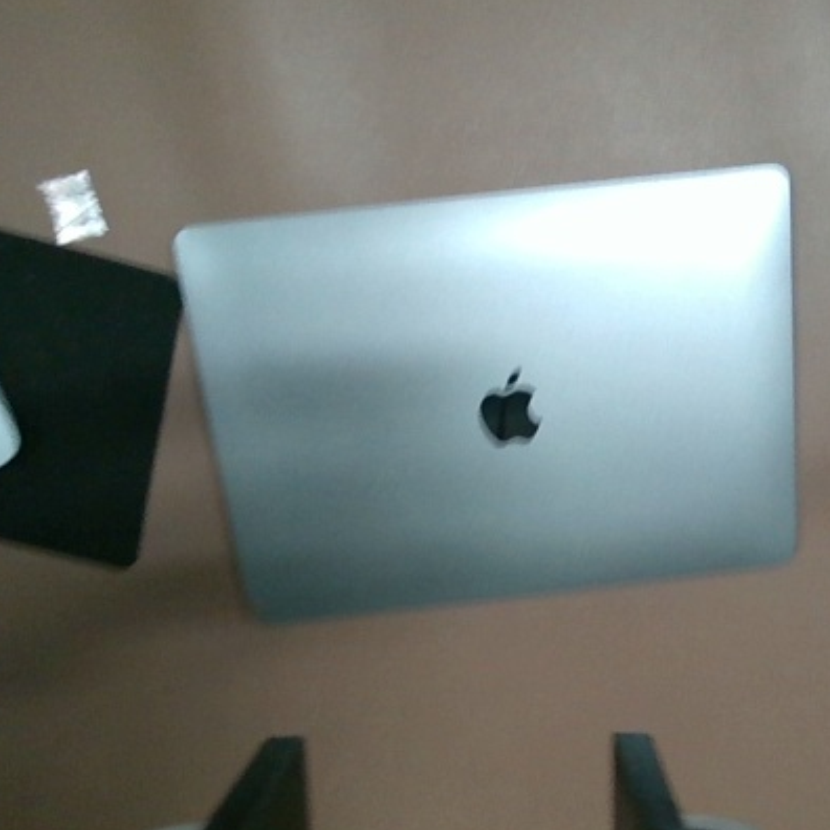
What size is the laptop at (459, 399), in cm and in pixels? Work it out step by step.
True size ≈ 30.4 cm
Edge pixels: (210, 427), (794, 363)
Apparent size = √((794 − 210)² + (427 − 363)²) = 587 px
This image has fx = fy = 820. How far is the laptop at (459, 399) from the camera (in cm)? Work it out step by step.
Depth = focal length × true size ÷ apparent size = 820 × 30.4 ÷ 587 = 42.5 cm
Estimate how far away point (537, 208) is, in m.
0.399
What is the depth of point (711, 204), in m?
0.403
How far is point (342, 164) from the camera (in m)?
0.393
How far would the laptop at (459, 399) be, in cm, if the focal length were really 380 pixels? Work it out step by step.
Depth = focal length × true size ÷ apparent size = 380 × 30.4 ÷ 587 = 19.7 cm
